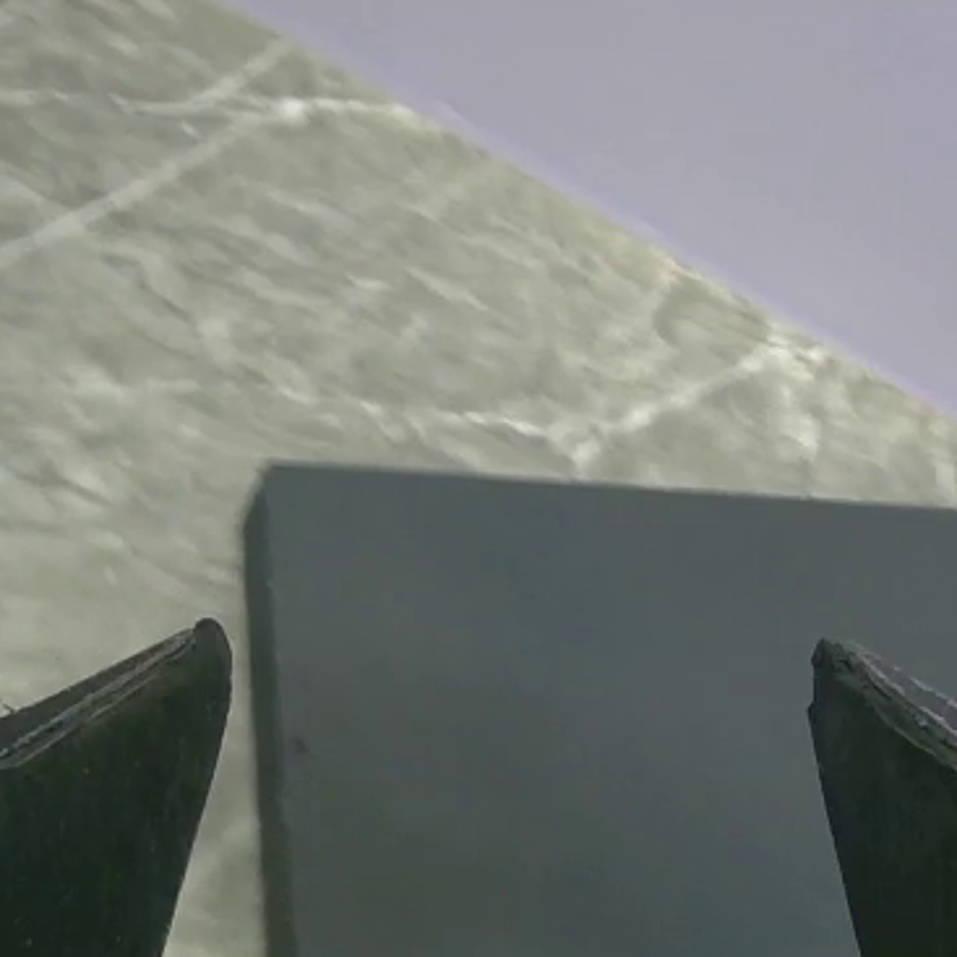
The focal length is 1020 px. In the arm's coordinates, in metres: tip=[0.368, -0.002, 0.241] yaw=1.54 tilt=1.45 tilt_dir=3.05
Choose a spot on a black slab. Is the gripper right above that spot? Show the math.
Black slab: pixel (564, 921)
Going straight down, the gripper lands at: (218, 921)
Gap right in the picture: about 0.101 m
Gap up in the picture: about 0.003 m
Picture right, in the arm's axes = (cos(yaw), sin(yaw)) = (cos(1.54), sin(1.54)) = (0.031, 1.000)
Picture up, in the arm's axes = (-sin(yaw), cos(yaw)) = (-1.000, 0.031)
Move = gap right * picture right + gap up * picture up = 0.101 * (0.031, 1.000) + 0.003 * (-1.000, 0.031) = (0.000, 0.101) m
New position = tip + move = (0.368, -0.002) + (0.000, 0.101) = (0.368, 0.099) m
Distance to move = sqrt(0.000^2 + 0.101^2) = 0.101 m
Lined up (within 0.02 m)? 0.101 >= 0.02, so no
